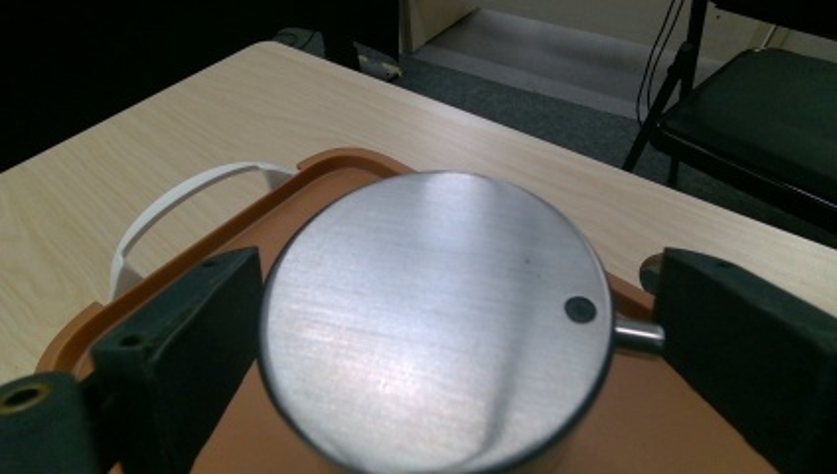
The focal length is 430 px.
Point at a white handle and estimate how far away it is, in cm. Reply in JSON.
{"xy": [127, 277], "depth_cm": 18.3}
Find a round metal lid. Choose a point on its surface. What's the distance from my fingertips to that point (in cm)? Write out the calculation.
Where the fingertips would meet: at (451, 261), depth ≈ 11.2 cm
Round metal lid: at (437, 313), depth ≈ 5.9 cm
Ahead = object depth - fingertip depth = 5.9 - 11.2 = -5.3 cm
Right of the fingertips ≈ -0.6 cm
Down from the fingertips ≈ 0.4 cm
Straight-line distance = √(ahead² + right² + down²) = √((-5.3)² + (-0.6)² + 0.4²) = 5.3 cm
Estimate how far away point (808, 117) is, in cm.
71.8
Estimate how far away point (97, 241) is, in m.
0.346
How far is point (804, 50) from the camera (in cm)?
107.3
